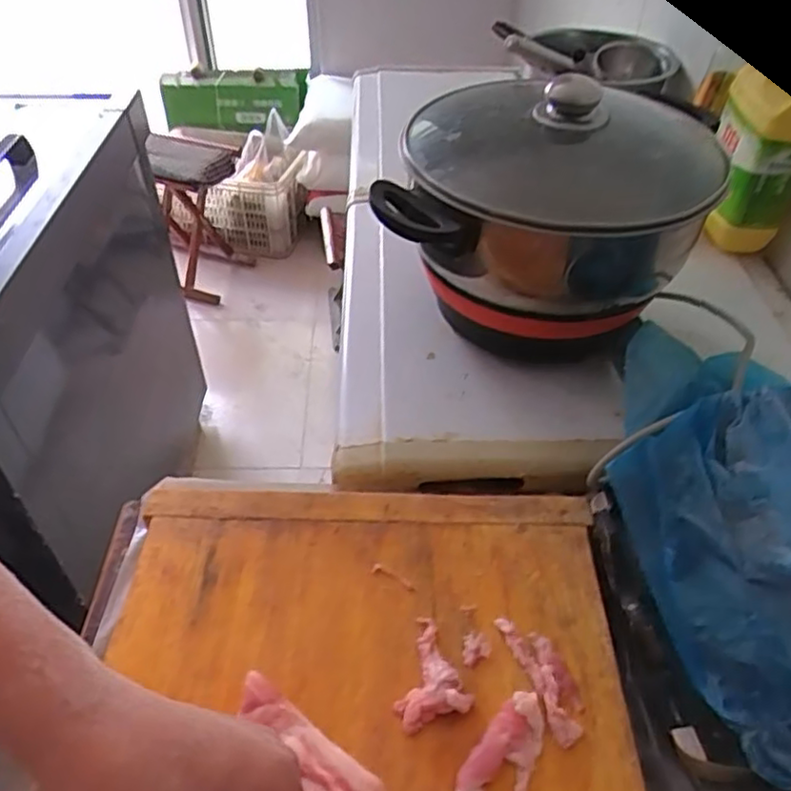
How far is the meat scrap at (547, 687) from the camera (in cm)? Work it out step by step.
Endpoints: (502, 617), (570, 746)
Physical size ≈ 9.8 cm
Apparent size = √((570 - 502)² + (746 - 617)²) = 146 px
Focal length ≈ 680 px
Depth = focal length × physical size / apparent size = 680 × 9.8 / 146 = 45.6 cm
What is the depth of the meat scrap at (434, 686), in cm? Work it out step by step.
Endpoints: (417, 619), (466, 713)
Physical size ≈ 7.1 cm
Apparent size = √((466 - 417)² + (713 - 619)²) = 106 px
Depth = focal length × physical size / apparent size = 680 × 7.1 / 106 = 45.5 cm
